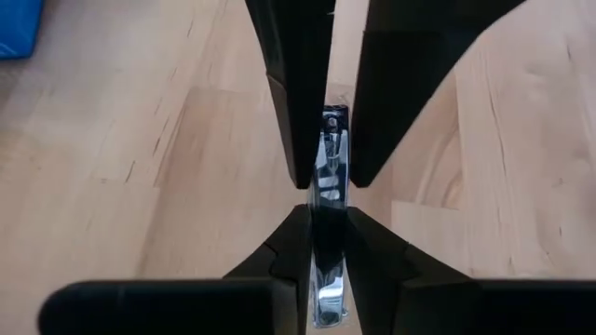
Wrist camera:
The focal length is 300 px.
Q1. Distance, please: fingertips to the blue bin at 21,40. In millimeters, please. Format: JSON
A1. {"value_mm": 229}

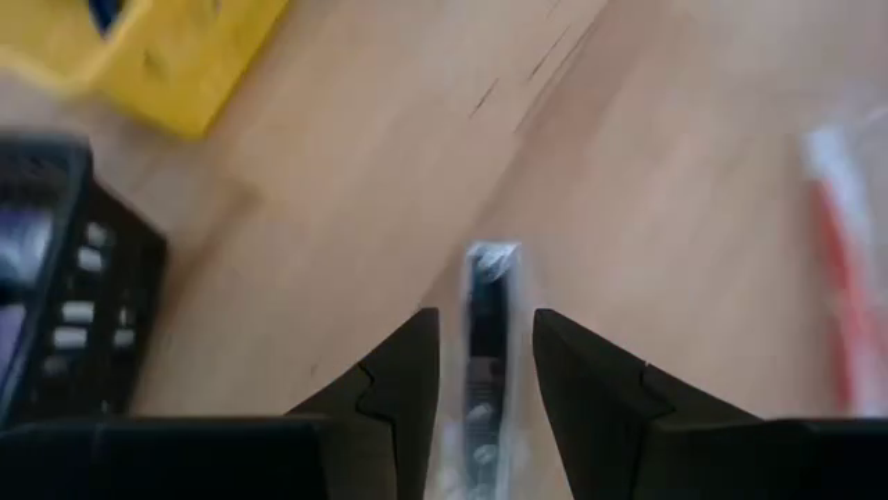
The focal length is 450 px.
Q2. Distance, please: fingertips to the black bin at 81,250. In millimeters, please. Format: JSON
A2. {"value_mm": 112}

